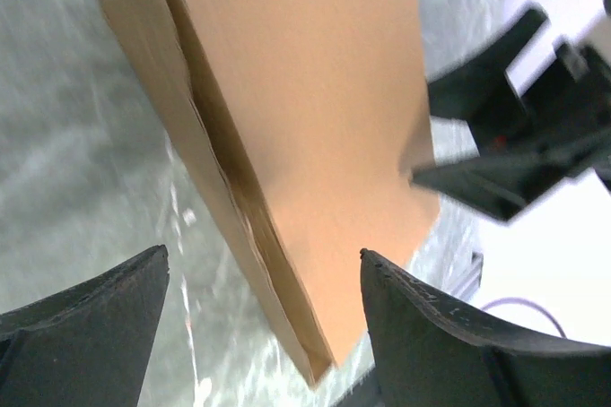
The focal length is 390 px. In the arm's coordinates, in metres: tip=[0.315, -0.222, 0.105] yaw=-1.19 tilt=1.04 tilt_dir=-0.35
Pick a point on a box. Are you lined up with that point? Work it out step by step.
Box: pixel (281, 74)
Going straight down, the gripper lands at: (141, 219)
Error right in the picture ≈ 0.040 m
Error up in the picture ≈ 0.073 m
Picture right, in the arm's axes = (cos(yaw), sin(yaw)) = (cos(-1.19), sin(-1.19)) = (0.372, -0.928)
Picture up, in the arm's axes = (-sin(yaw), cos(yaw)) = (0.928, 0.372)
Move = error right * picture right + error up * picture up = 0.040 * (0.372, -0.928) + 0.073 * (0.928, 0.372) = (0.083, -0.010) m
New position = tip + move = (0.315, -0.222) + (0.083, -0.010) = (0.398, -0.232) m
Length of the move = sqrt(0.083^2 + (-0.010)^2) = 0.084 m
Lined up (within 0.02 m)? 0.084 >= 0.02, so no
